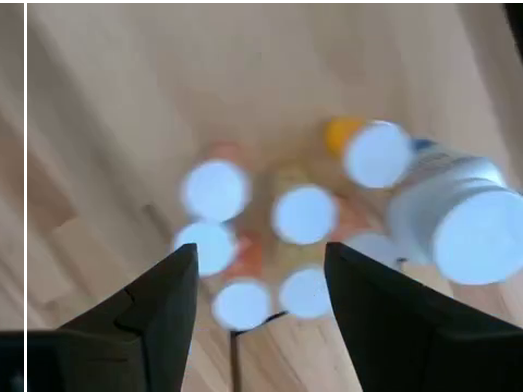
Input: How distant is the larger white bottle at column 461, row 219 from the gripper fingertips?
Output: 2.8 in
